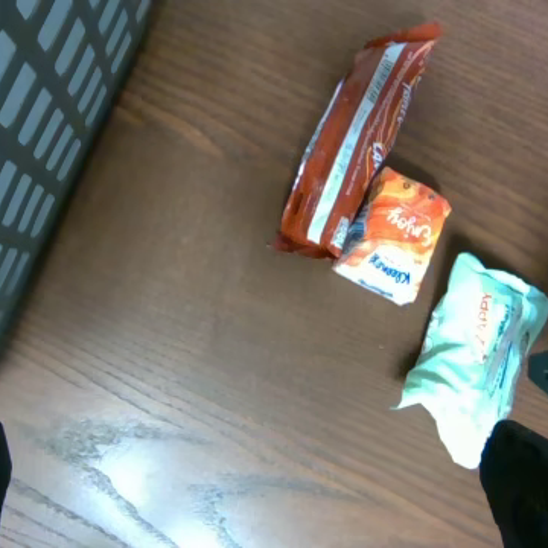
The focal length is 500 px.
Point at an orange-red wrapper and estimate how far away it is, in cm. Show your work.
Location: (355, 134)
Edge pixels: (299, 251), (406, 31)
Apparent size = sqrt((406 - 299)^2 + (251 - 31)^2) = 245 px
Real size ≈ 16.0 cm
Depth = focal length * real size / apparent size = 500 * 16.0 / 245 = 32.7 cm
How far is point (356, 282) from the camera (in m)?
0.317
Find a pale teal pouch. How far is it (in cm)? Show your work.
Location: (490, 312)
Edge pixels: (441, 437), (506, 275)
Apparent size = sqrt((506 - 441)^2 + (437 - 275)^2) = 175 px
Real size ≈ 11.3 cm
Depth = focal length * real size / apparent size = 500 * 11.3 / 175 = 32.3 cm
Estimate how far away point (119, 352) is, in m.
0.330
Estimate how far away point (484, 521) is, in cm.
32.5
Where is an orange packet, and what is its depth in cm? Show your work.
Location: (396, 229)
Edge pixels: (370, 288), (422, 184)
Apparent size = sqrt((422 - 370)^2 + (288 - 184)^2) = 116 px
Real size ≈ 7.3 cm
Depth = focal length * real size / apparent size = 500 * 7.3 / 116 = 31.5 cm
